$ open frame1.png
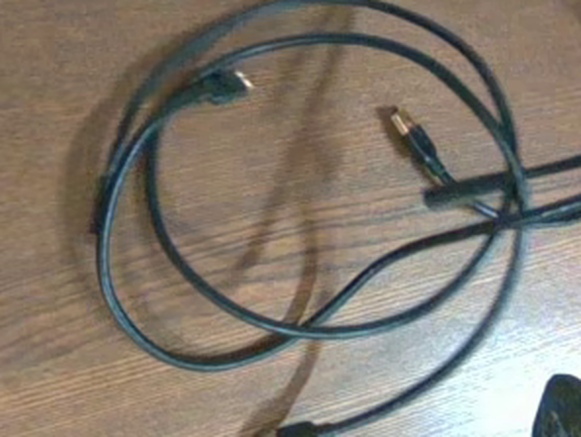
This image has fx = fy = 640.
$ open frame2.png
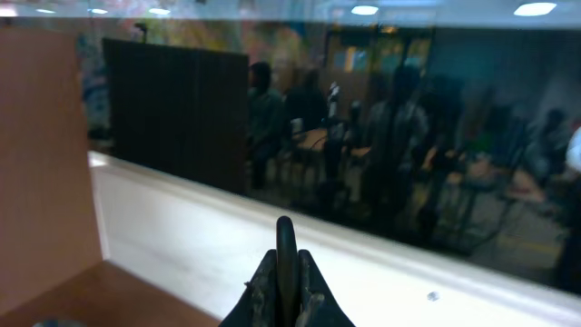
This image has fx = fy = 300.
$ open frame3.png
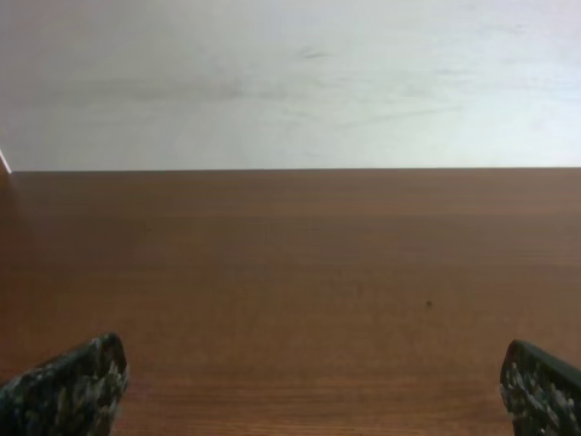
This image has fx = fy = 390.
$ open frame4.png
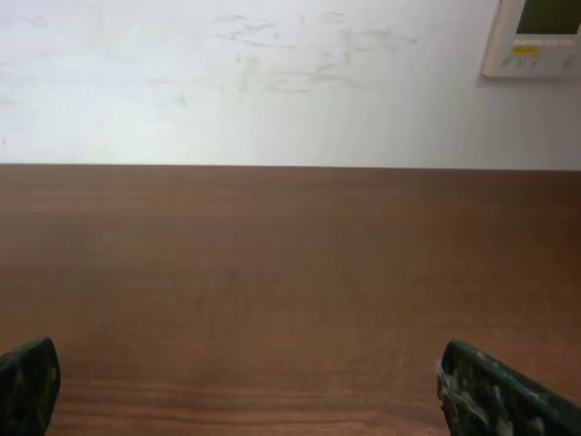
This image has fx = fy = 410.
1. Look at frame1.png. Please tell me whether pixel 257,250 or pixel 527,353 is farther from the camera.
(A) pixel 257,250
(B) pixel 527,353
(B) pixel 527,353
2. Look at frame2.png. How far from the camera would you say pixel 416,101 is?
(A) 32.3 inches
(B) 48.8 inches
(A) 32.3 inches
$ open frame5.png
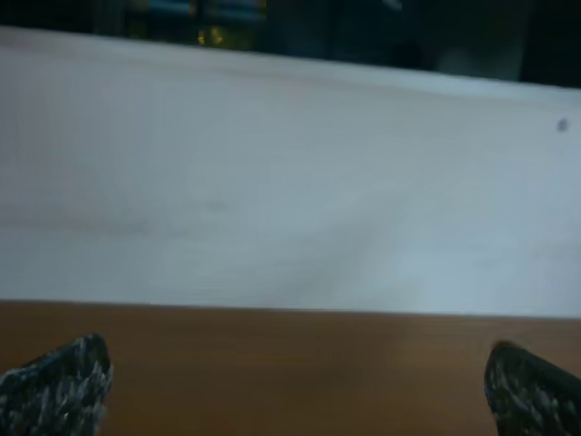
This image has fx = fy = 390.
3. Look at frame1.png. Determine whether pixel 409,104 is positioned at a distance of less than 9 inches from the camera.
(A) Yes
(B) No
(B) No
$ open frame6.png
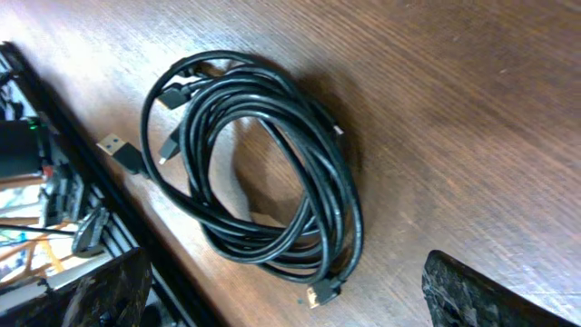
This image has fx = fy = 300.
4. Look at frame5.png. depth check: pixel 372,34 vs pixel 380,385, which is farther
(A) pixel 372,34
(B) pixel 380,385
(A) pixel 372,34
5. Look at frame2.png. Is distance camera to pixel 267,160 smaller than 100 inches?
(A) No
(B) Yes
(B) Yes
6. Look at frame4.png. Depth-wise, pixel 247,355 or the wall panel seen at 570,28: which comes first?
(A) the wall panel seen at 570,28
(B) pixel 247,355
(B) pixel 247,355
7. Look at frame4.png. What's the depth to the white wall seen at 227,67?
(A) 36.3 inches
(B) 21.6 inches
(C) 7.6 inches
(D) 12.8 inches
(B) 21.6 inches
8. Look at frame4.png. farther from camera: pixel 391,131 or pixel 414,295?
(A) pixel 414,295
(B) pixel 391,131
(B) pixel 391,131
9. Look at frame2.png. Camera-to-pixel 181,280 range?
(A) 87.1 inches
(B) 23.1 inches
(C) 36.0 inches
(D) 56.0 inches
(C) 36.0 inches
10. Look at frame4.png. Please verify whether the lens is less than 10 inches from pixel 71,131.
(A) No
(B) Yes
(A) No
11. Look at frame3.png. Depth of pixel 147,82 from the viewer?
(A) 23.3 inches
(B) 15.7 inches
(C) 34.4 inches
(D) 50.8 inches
(A) 23.3 inches
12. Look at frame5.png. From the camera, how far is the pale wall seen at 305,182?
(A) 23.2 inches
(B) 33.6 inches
(A) 23.2 inches
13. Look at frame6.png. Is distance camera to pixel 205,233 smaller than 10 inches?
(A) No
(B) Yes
(B) Yes
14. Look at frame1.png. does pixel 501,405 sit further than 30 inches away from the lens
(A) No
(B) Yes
(A) No
